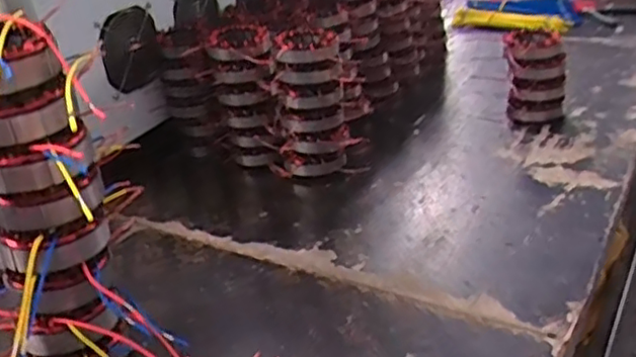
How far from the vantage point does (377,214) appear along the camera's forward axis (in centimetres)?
80.1

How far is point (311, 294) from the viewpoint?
66.2 centimetres

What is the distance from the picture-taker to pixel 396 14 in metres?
1.135

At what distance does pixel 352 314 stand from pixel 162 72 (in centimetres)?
50.0

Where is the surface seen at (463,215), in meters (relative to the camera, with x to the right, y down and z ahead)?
(0.171, 0.044, 0.778)

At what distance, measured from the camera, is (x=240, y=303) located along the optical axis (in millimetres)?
665

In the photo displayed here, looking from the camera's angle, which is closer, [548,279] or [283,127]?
[548,279]

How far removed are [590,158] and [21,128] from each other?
0.689 meters

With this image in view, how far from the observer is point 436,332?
598 mm

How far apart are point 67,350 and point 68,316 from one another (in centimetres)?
3.5

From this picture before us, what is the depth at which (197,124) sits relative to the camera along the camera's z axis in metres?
0.982

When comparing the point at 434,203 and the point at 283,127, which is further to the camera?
the point at 283,127

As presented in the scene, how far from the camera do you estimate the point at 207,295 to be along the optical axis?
679 millimetres

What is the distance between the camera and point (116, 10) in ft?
2.958

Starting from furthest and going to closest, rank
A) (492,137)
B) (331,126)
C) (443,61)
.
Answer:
1. (443,61)
2. (492,137)
3. (331,126)

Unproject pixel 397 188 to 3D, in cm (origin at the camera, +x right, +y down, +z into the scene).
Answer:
(10.3, 1.3, 85.5)

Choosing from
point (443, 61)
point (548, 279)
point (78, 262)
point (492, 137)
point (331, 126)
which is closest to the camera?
point (78, 262)

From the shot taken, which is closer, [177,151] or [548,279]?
[548,279]

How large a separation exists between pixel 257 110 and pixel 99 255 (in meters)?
0.391

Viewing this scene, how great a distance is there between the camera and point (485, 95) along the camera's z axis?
3.637 feet

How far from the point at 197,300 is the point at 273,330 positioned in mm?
96

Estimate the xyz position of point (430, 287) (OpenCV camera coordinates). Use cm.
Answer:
(11.3, 11.0, 66.2)

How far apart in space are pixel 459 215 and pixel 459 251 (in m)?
0.075
